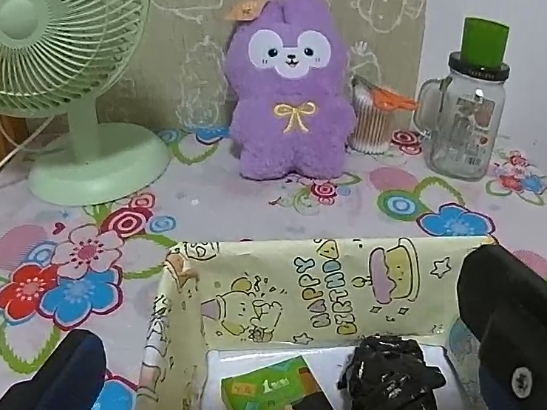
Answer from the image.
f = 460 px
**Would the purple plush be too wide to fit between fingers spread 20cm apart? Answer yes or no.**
no

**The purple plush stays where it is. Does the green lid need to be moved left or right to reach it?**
left

